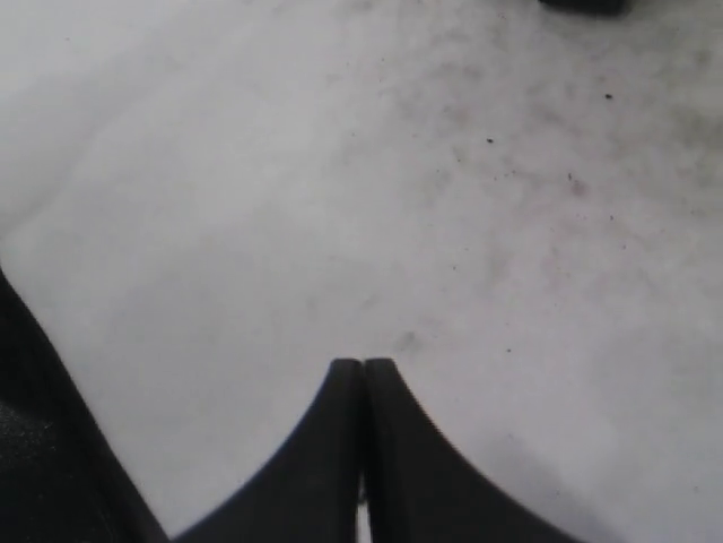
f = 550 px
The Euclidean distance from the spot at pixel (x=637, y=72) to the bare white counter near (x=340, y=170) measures 0.130 m.
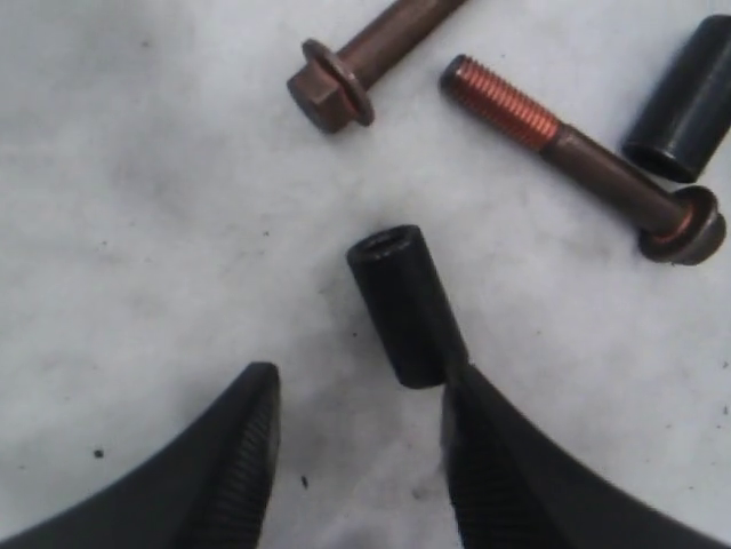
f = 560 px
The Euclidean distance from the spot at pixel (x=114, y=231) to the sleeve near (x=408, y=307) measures 0.065 m.
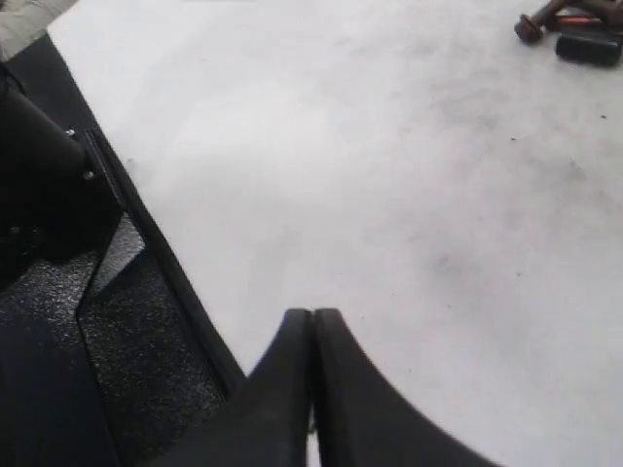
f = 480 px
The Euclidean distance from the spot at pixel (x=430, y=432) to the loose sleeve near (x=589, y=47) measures 0.296 m.
